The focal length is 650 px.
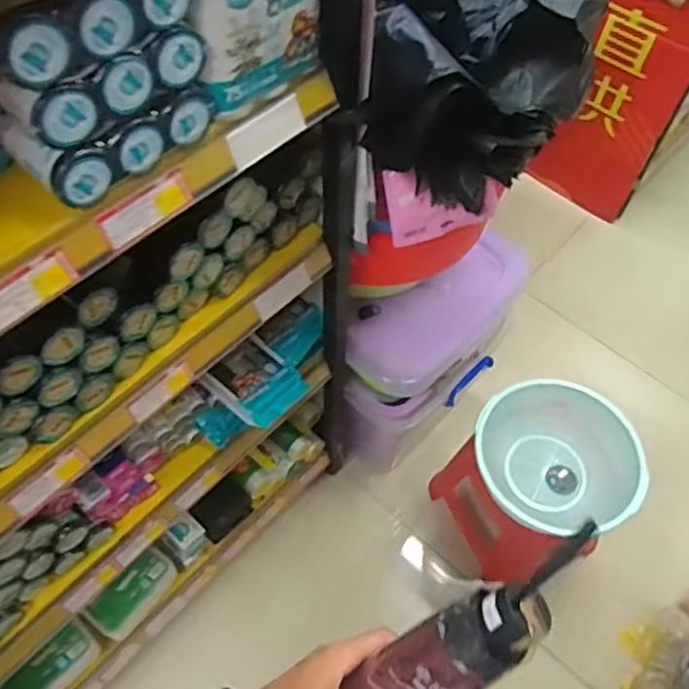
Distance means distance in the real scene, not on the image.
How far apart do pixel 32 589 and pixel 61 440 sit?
1.094ft

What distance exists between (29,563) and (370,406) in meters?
0.74

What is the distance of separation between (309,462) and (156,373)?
768mm

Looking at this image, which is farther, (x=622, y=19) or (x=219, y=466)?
(x=622, y=19)

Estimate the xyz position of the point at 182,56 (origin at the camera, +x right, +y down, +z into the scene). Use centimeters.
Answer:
(-13.6, -24.2, 54.5)

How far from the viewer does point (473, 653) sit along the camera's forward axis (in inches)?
16.33

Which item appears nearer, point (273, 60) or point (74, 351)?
point (273, 60)

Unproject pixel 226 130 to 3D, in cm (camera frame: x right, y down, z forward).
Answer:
(-11.6, -20.9, 63.5)

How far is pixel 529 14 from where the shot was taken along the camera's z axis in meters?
0.81

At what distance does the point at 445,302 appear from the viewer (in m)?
1.29

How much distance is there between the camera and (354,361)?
125.0 cm

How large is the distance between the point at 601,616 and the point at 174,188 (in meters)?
1.34

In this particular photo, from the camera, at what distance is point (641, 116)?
1.81 m

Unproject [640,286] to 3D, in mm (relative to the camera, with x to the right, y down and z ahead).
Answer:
(1092, -213, 2389)

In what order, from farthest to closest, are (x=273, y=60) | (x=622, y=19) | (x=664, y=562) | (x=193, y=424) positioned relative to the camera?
(x=622, y=19)
(x=664, y=562)
(x=193, y=424)
(x=273, y=60)

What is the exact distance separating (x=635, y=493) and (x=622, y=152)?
1152mm

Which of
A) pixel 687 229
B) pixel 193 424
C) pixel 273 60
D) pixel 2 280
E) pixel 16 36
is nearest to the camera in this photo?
pixel 16 36

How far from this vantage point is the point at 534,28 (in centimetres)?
82.6

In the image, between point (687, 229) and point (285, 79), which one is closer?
point (285, 79)

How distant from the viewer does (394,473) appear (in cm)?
164.6

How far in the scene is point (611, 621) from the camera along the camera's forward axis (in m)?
1.43

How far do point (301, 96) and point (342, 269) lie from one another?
0.34 meters

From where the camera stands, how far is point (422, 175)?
0.73 meters
